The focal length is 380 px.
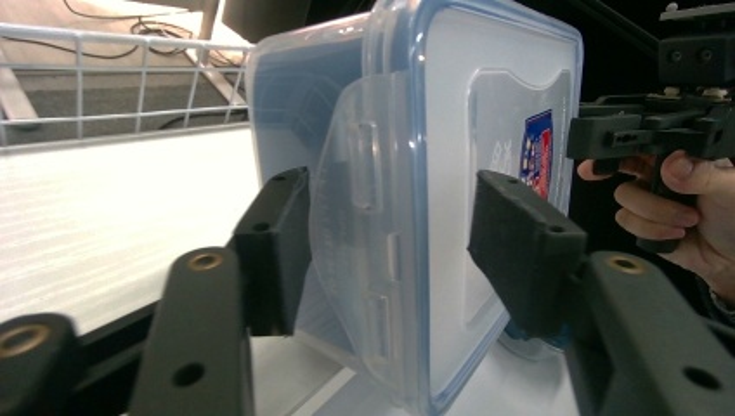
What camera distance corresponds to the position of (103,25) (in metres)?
1.674

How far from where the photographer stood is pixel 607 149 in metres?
0.213

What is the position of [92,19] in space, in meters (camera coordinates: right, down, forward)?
(-1.229, -0.842, 1.667)

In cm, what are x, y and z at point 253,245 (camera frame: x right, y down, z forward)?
(-2.4, 0.8, 7.9)

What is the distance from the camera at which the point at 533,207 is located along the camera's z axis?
83mm

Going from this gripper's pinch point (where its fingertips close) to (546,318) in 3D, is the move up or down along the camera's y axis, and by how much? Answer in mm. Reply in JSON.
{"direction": "down", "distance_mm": 22}

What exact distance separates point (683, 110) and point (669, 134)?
0.043 meters

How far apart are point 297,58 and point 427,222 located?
0.226 ft

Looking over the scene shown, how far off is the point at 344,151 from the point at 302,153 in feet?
0.088

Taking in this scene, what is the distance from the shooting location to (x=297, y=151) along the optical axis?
0.137 metres

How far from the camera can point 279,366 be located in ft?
1.086

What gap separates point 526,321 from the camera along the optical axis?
0.271 feet

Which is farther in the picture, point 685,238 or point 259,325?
point 685,238

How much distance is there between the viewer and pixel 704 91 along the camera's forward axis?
233mm

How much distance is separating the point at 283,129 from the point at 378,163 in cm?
5.2

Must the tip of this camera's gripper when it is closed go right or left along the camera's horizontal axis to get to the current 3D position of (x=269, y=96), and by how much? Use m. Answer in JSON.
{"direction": "left", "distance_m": 0.046}

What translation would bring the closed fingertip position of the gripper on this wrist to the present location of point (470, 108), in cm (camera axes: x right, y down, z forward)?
(2.8, -3.9, 2.6)

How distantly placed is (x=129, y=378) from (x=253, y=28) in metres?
2.156

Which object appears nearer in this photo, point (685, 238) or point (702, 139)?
point (702, 139)

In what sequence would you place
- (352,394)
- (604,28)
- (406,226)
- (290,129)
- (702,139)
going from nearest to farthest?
(406,226) < (290,129) < (702,139) < (352,394) < (604,28)

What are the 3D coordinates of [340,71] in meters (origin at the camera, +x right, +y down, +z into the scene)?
(-0.008, -0.039, 0.109)

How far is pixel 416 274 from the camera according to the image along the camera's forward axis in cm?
10.6

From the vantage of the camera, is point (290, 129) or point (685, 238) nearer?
point (290, 129)

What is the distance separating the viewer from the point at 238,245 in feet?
0.261

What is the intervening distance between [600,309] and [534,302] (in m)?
0.018

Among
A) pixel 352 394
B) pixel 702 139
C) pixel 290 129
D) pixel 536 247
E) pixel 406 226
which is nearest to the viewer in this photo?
pixel 536 247

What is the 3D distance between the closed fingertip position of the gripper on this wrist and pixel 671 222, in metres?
0.237
